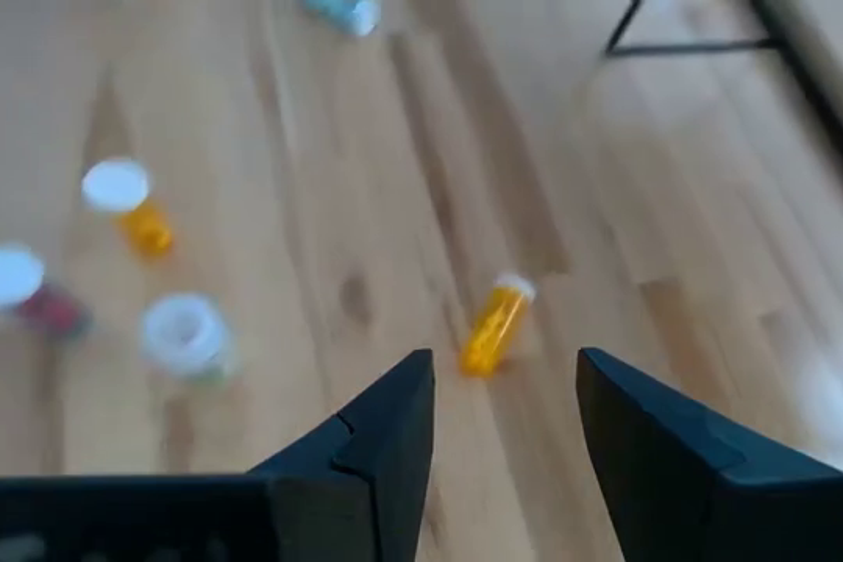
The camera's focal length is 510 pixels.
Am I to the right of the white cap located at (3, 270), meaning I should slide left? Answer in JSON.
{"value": true}

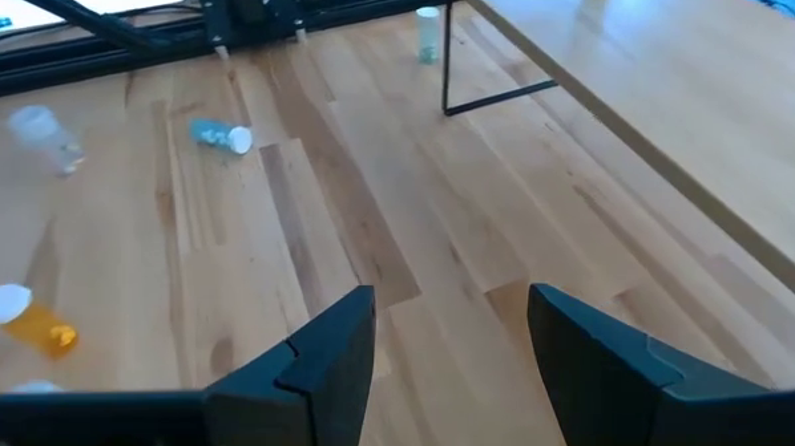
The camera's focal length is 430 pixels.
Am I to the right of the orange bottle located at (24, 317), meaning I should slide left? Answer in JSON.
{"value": true}

